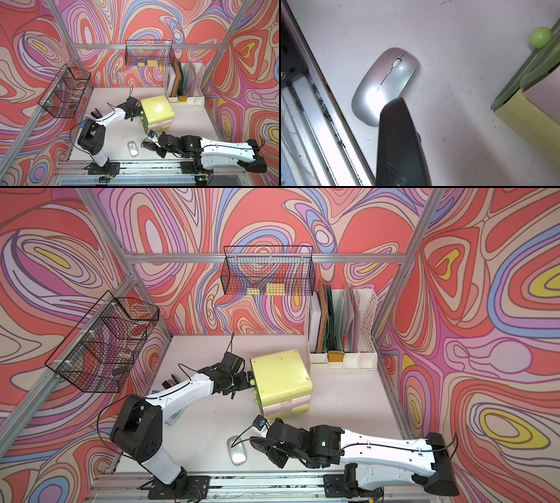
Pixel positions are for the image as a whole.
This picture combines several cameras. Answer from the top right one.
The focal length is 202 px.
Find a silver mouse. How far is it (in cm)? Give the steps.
Location: (385, 84)
Edges: (359, 119), (406, 51)
Size in the image = √((406 − 359)² + (119 − 51)²) = 83 px
Actual size ≈ 11.0 cm
Distance = focal length × actual size ÷ size in the image = 202 × 11.0 ÷ 83 = 26.8 cm
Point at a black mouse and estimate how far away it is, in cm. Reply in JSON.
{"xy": [404, 171], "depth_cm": 9.2}
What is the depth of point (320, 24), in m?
0.324
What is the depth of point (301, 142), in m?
0.283
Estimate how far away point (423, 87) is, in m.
0.286
